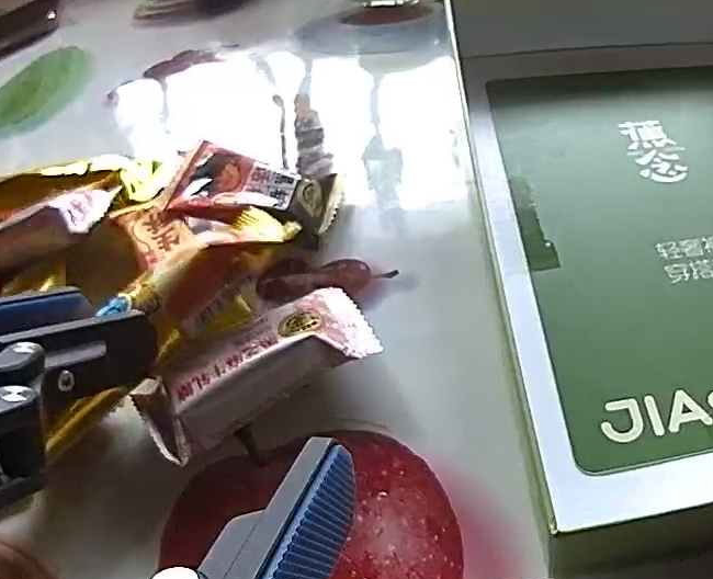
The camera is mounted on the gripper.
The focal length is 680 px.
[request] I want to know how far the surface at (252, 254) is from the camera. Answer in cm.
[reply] 19.6 cm
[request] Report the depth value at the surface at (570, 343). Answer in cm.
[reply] 18.9 cm
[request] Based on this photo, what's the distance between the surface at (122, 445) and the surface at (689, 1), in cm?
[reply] 30.3 cm
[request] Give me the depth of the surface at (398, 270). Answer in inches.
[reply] 8.9 in
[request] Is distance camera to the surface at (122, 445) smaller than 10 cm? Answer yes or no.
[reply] no
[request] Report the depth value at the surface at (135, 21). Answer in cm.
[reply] 42.3 cm
